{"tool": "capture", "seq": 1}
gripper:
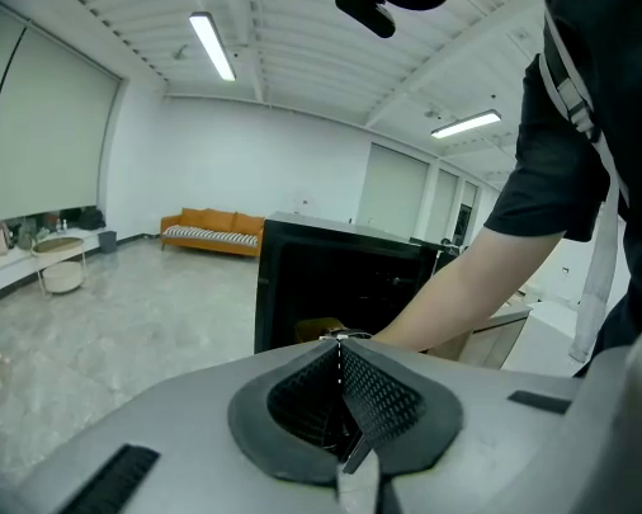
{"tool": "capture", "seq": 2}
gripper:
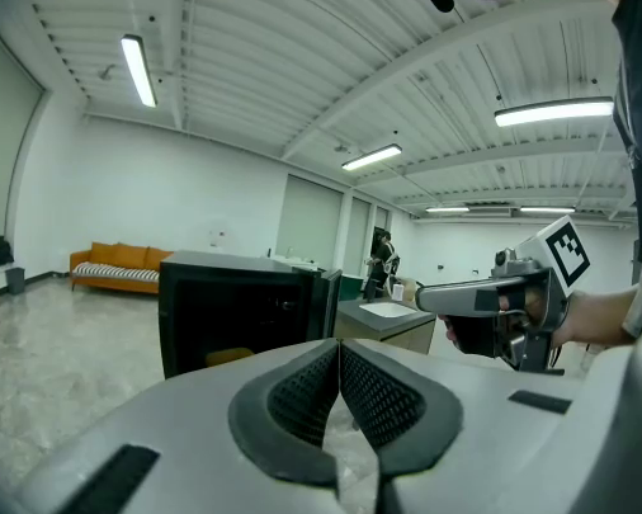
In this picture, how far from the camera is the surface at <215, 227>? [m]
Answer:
3.06 m
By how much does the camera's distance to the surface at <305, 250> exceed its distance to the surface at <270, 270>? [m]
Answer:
3.56 m
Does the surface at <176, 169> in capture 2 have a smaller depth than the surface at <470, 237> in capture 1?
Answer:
Yes
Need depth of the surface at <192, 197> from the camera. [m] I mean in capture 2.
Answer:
2.81 m
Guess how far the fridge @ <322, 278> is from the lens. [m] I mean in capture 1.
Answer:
0.41 m
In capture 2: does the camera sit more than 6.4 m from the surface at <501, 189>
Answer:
No
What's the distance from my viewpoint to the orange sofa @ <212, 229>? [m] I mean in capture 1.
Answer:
3.00 m
